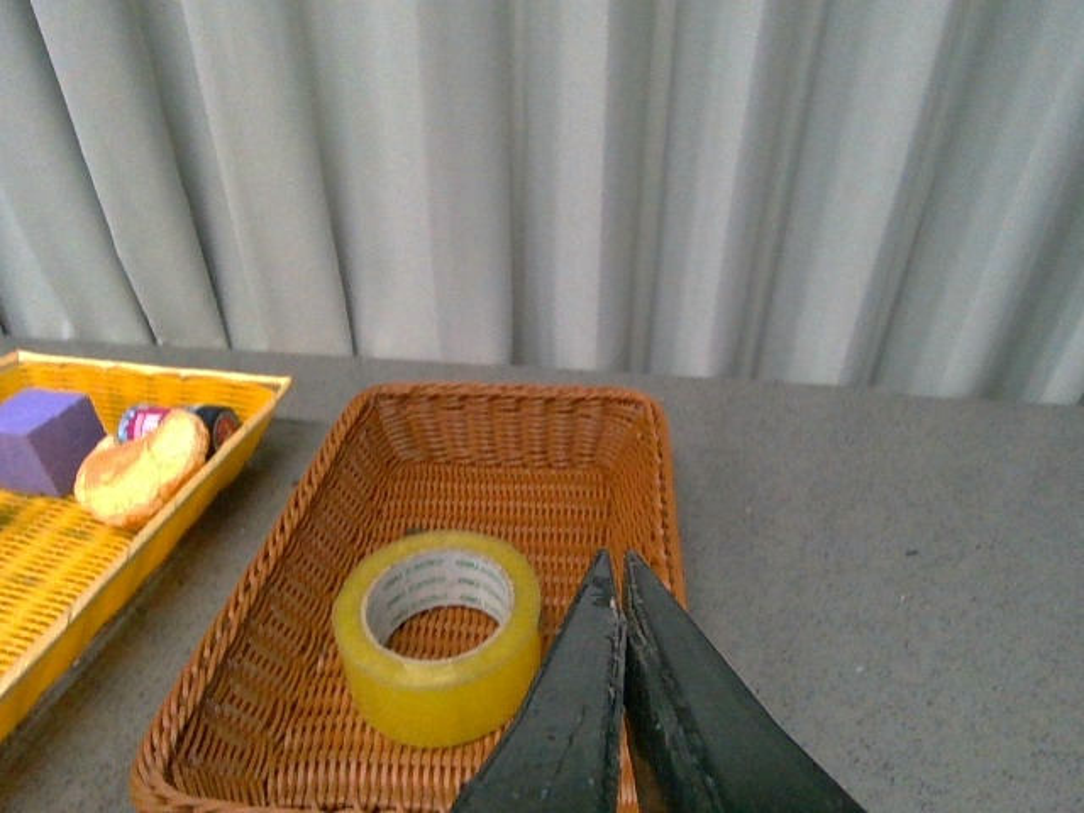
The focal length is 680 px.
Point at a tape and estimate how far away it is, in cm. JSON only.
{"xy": [431, 703], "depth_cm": 32.1}
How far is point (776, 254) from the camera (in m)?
0.662
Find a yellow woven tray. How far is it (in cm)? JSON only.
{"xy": [73, 568], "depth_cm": 45.8}
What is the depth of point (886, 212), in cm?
58.6
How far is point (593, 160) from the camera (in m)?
0.594
